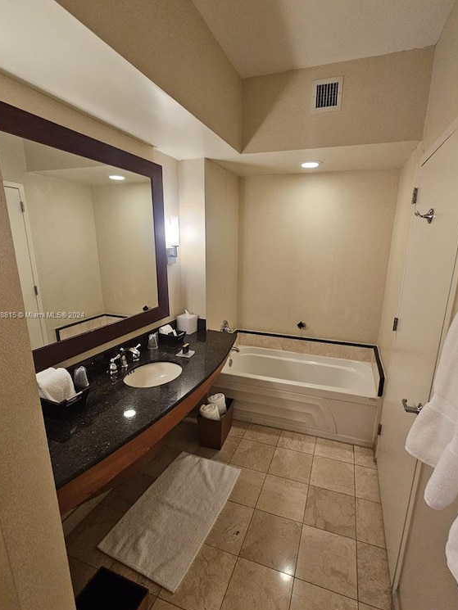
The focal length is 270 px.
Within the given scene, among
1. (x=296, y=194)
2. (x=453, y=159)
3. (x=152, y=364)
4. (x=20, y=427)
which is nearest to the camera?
(x=20, y=427)

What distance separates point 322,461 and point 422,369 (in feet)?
4.35

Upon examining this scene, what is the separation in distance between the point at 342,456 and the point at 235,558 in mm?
1132

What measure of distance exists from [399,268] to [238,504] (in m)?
2.00

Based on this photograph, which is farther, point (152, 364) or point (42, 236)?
point (152, 364)

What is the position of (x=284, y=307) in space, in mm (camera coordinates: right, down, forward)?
(622, 37, 3003)

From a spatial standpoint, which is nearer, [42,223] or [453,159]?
[453,159]

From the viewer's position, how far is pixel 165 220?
7.22 ft

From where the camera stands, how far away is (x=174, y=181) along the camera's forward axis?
228 cm

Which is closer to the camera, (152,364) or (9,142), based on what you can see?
(9,142)

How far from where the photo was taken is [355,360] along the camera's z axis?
107 inches

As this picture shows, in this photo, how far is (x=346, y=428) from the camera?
2235 mm

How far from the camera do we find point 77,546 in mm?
1513

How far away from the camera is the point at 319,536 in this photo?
1530 mm

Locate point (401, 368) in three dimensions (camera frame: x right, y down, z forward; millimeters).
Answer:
(995, 368, 1528)

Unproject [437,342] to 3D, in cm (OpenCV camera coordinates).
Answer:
(81, 15, 102)

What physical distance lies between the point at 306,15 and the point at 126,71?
3.45 ft

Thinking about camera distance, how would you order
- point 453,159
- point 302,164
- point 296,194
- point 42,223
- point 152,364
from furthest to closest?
point 296,194
point 302,164
point 152,364
point 42,223
point 453,159

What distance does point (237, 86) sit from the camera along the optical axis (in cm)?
196

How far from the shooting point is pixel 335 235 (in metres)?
2.68

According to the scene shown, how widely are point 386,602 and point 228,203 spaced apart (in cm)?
294

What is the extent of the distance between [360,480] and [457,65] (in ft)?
7.95

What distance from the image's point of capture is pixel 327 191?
264 centimetres
